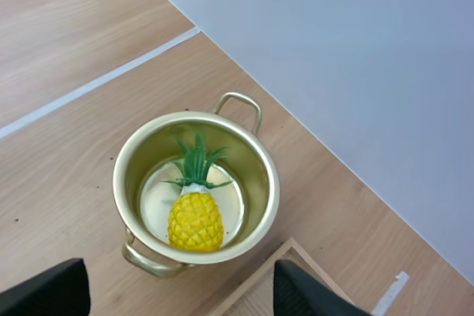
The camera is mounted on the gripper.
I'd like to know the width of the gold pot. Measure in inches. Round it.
6 inches

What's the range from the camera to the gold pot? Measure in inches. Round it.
15 inches

